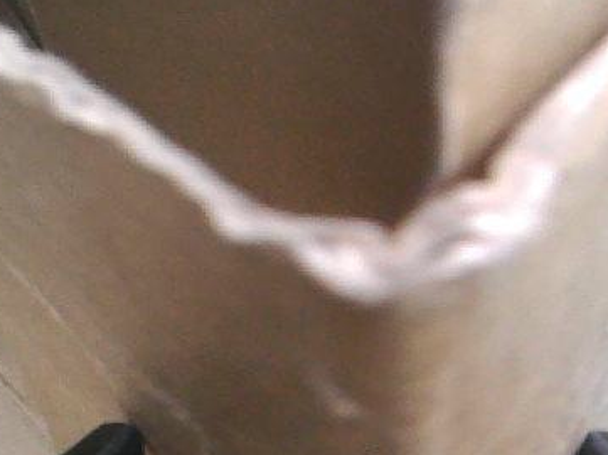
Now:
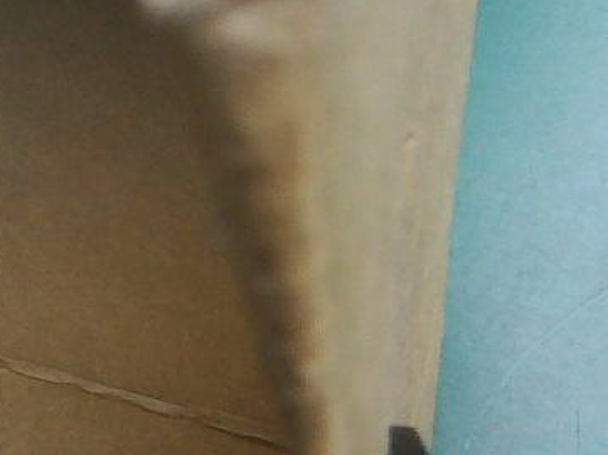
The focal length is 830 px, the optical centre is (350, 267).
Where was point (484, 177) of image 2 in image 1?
out of view
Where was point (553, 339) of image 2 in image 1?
out of view
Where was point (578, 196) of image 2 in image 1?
out of view
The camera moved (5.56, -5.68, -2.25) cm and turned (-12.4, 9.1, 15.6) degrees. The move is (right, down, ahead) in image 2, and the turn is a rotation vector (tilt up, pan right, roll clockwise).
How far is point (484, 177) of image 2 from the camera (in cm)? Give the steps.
Match in image 1: out of view, so can't triangulate
Depth ≈ 28.2 cm
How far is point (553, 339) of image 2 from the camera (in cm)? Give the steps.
Match in image 1: out of view, so can't triangulate
Depth ≈ 26.2 cm
